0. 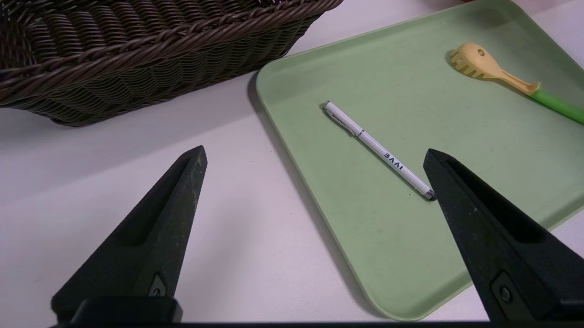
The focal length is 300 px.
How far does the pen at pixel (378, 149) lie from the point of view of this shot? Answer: About 28.2 cm.
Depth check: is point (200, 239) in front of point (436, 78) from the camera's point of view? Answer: Yes.
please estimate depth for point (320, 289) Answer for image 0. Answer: About 23.5 cm.
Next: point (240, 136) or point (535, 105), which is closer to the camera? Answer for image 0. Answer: Point (240, 136).
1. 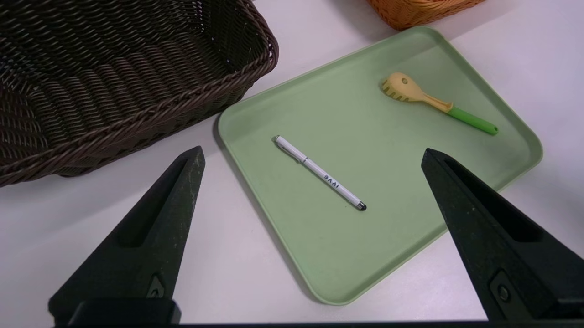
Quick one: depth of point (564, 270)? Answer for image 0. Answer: About 6.7 cm.
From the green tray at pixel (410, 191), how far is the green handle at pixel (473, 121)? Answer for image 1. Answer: About 14.7 cm.
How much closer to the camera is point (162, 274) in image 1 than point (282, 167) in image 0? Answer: 19.5 cm.
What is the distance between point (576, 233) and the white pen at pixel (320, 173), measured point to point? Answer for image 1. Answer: About 33.7 cm.
